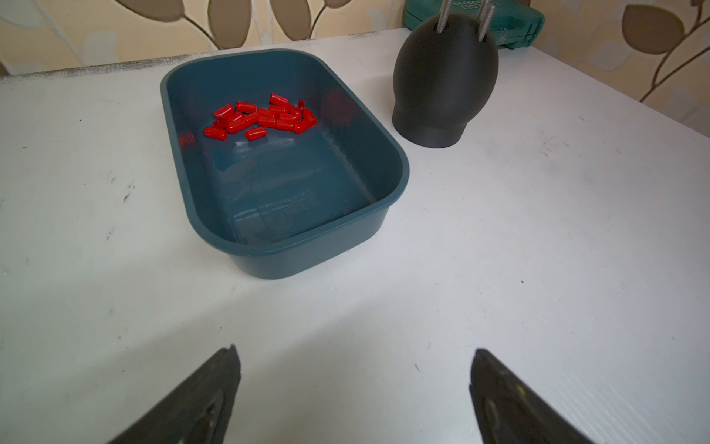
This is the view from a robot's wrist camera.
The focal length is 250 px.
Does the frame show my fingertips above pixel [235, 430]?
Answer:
Yes.
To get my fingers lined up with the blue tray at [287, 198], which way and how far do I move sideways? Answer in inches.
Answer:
That's 3 in to the left.
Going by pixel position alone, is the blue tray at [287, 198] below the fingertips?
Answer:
No.
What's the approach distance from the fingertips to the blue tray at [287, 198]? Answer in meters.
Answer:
0.17 m ahead.
